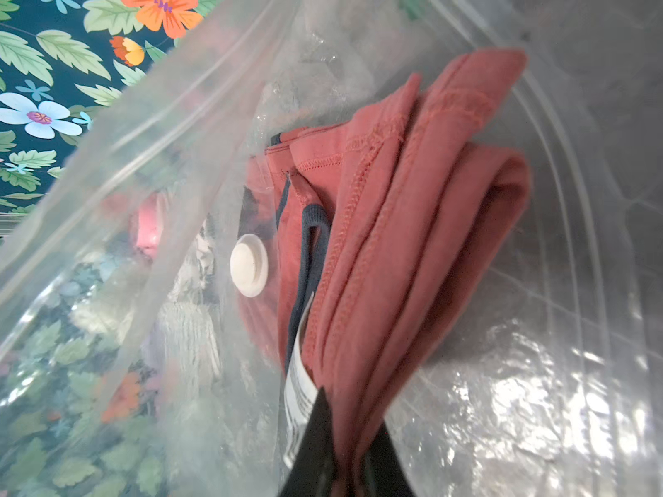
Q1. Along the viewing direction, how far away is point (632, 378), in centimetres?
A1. Approx. 10.3 centimetres

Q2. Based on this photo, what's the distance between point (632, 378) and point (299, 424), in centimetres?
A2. Approx. 13.2 centimetres

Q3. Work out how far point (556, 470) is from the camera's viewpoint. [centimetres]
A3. Approx. 12.1 centimetres

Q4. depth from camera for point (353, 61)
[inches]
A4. Approx. 7.7 inches

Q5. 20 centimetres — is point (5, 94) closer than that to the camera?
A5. No

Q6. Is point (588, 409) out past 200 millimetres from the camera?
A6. No

